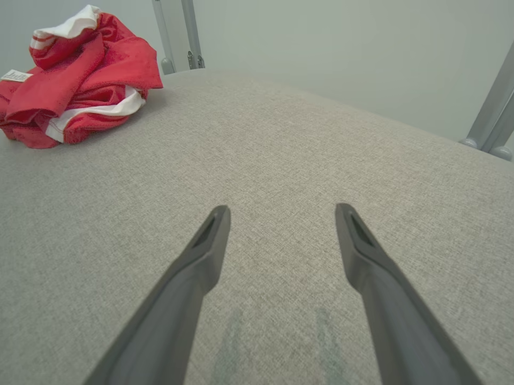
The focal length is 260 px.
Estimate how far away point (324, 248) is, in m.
0.180
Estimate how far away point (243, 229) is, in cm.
19.6
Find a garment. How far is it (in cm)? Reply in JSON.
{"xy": [91, 82], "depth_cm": 29.5}
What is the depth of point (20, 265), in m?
0.190
